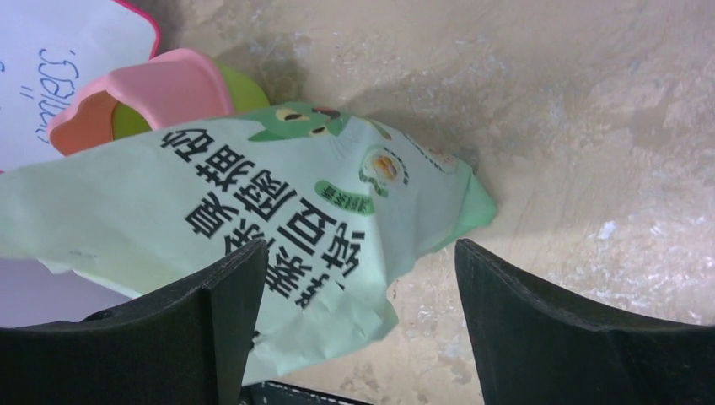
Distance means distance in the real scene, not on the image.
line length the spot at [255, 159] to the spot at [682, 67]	11 inches
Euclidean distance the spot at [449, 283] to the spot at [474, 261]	10 inches
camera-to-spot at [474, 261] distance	5 inches
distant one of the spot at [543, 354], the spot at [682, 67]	the spot at [682, 67]
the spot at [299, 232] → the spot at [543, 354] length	6 inches
